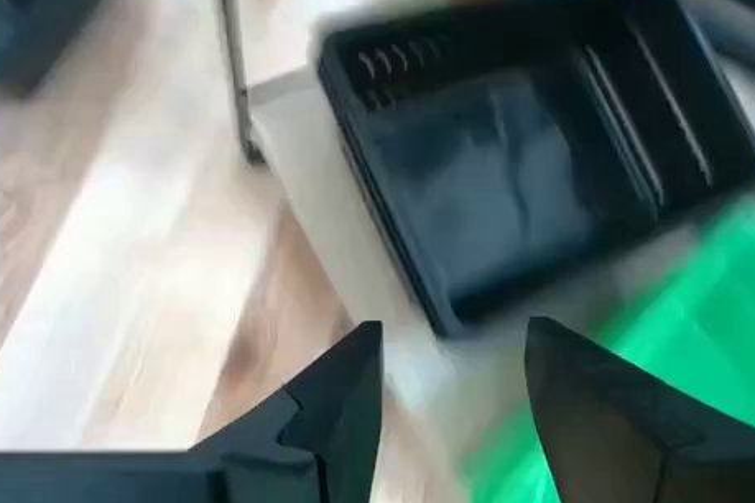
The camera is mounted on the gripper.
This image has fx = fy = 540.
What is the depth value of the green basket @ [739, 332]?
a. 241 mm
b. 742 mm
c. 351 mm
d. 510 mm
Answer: a.
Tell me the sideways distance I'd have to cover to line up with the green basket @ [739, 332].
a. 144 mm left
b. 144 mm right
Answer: b.
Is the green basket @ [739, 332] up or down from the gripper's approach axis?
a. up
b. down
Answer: b.
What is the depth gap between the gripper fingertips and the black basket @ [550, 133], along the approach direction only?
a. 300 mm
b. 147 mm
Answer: b.
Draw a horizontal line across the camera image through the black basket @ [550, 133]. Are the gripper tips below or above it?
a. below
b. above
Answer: a.
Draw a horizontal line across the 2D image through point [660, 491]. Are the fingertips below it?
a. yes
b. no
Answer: b.
